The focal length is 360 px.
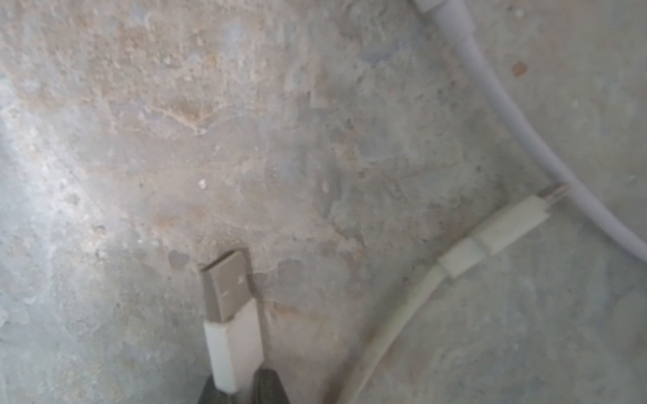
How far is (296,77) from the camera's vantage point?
8.5 centimetres

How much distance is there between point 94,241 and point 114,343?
0.03 meters

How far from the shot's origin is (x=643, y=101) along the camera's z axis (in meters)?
0.12

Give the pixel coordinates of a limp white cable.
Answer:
[382,342]

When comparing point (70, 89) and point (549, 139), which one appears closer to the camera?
point (70, 89)

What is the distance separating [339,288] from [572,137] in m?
0.07

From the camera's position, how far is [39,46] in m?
0.06

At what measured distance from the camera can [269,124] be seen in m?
0.09

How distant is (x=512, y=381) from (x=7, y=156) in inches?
6.00

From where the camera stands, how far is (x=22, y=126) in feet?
0.22

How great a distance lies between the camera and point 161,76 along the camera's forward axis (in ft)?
0.24

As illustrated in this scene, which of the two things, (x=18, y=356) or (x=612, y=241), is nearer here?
(x=18, y=356)

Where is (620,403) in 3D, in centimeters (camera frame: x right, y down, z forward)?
(9.2, 6.0, 14.3)

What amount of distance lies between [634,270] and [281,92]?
119mm

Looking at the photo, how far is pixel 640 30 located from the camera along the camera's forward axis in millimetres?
113

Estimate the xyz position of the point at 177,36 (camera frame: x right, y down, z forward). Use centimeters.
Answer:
(-3.3, -3.5, 7.4)

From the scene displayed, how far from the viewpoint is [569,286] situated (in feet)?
0.41

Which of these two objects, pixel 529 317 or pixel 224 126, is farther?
pixel 529 317
